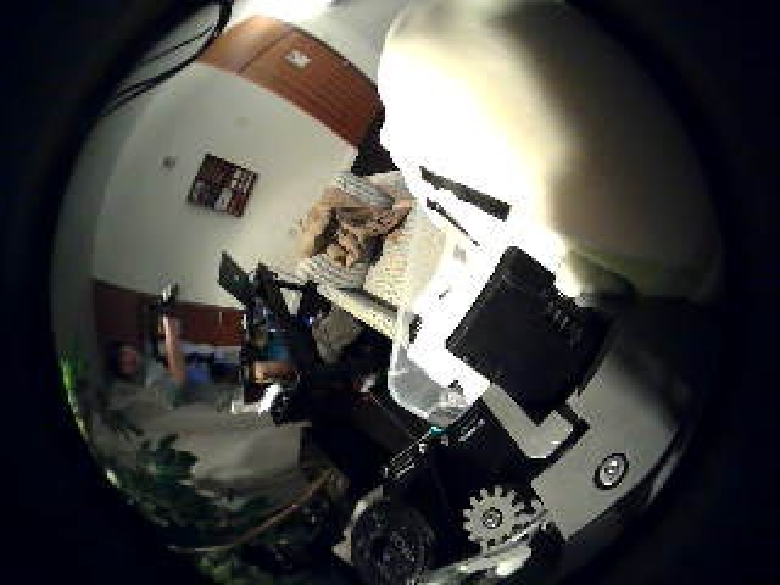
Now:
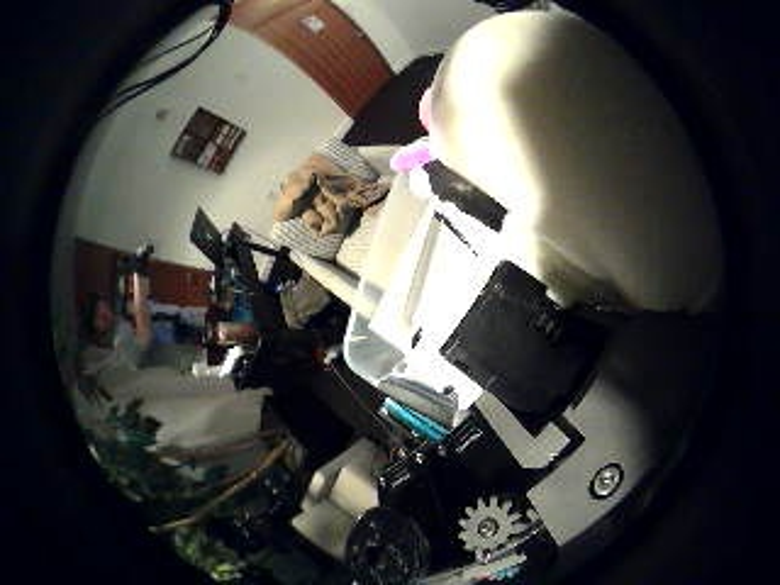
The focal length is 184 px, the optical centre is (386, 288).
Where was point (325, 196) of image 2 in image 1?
[345, 228]
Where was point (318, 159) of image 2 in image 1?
[333, 193]
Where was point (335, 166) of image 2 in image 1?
[350, 198]
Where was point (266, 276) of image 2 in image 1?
[296, 311]
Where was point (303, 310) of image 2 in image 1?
[336, 342]
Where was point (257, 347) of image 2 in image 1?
[295, 383]
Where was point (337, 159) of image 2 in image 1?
[351, 191]
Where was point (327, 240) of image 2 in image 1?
[353, 271]
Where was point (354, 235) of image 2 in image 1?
[378, 262]
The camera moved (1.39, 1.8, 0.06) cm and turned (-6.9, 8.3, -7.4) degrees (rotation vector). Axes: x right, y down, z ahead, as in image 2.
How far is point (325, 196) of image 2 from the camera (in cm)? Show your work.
Same point in image 1: (345, 228)
Lens distortion: too large to triangulate
Depth ≈ 82.7 cm
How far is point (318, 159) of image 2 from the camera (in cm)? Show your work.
Same point in image 1: (333, 193)
Lens distortion: too large to triangulate
Depth ≈ 78.8 cm
